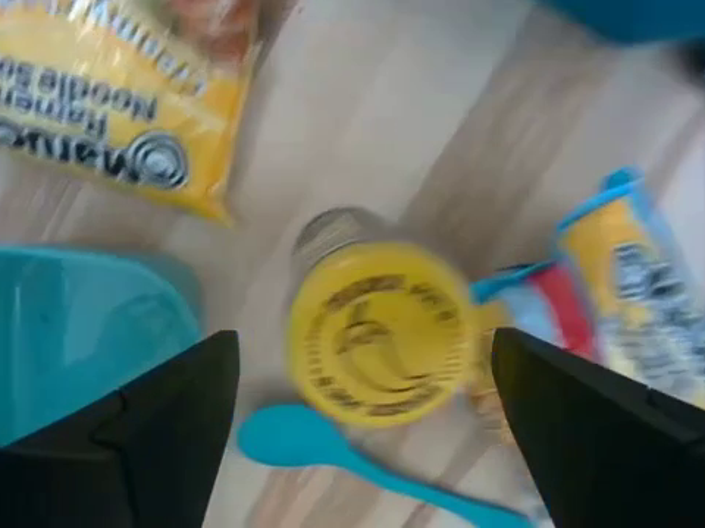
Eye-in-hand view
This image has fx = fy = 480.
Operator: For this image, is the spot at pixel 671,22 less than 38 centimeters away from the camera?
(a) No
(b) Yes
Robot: b
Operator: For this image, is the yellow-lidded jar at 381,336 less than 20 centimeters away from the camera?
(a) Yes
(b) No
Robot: a
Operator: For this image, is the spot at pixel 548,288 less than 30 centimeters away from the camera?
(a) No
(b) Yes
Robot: b
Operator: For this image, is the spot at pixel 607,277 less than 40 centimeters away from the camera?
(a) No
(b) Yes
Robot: b
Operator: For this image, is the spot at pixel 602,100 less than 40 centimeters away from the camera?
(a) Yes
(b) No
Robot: a
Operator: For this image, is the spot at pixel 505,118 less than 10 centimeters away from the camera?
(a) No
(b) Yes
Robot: a
